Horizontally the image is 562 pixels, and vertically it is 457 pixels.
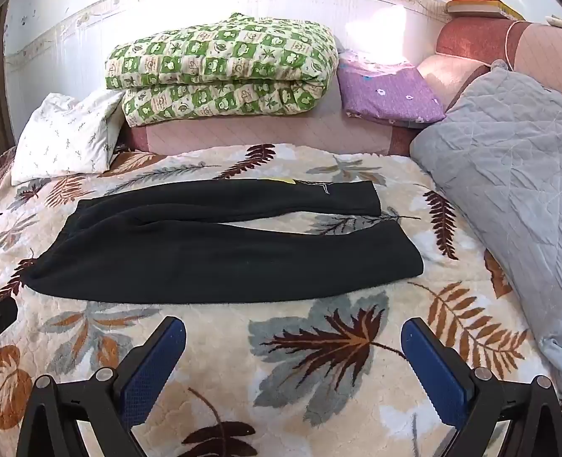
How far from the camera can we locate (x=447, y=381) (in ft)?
0.200

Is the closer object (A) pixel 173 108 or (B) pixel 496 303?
(B) pixel 496 303

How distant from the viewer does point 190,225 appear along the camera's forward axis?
341mm

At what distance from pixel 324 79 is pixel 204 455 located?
1.852 ft

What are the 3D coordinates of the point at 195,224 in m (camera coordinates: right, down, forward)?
(-0.118, -0.007, 0.345)

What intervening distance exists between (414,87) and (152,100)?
25.59 inches

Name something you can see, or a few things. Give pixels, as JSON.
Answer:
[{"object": "grey quilted pillow", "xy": [537, 191]}]

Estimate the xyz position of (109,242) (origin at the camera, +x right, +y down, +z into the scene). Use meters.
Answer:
(-0.240, 0.015, 0.303)

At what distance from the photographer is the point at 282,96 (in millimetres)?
492

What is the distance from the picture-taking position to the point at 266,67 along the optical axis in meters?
0.416

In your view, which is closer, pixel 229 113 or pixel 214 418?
pixel 214 418

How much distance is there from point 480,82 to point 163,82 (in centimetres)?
71.4

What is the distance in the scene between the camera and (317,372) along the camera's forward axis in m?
0.201

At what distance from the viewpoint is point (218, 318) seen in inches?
9.74

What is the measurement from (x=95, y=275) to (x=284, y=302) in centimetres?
24.2

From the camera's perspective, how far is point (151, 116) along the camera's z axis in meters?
0.507

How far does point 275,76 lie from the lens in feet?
1.430

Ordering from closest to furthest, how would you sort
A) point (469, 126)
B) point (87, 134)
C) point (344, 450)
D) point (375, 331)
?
point (344, 450), point (375, 331), point (469, 126), point (87, 134)
